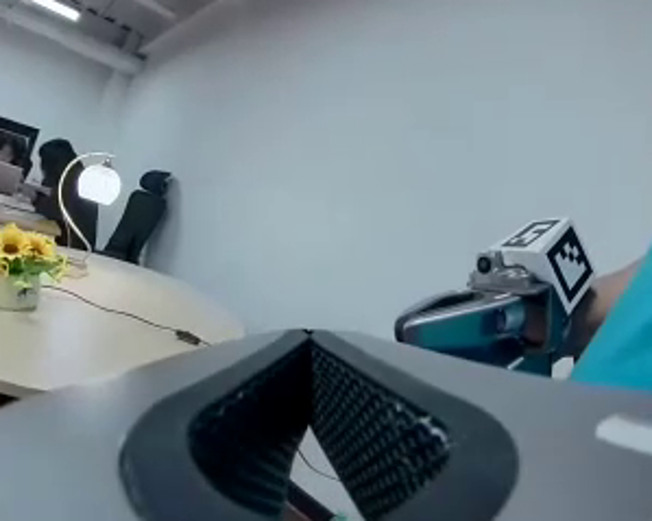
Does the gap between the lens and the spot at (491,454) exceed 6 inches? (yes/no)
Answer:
No.
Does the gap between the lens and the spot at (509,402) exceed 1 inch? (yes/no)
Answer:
Yes.
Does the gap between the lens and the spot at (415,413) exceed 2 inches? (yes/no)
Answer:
Yes.
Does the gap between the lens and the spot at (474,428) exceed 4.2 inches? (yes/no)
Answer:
No.
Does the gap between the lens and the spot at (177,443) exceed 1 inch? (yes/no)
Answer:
Yes.
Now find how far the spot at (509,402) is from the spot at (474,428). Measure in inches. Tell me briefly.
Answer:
A string stretched from the spot at (474,428) to the spot at (509,402) would measure 0.6 inches.
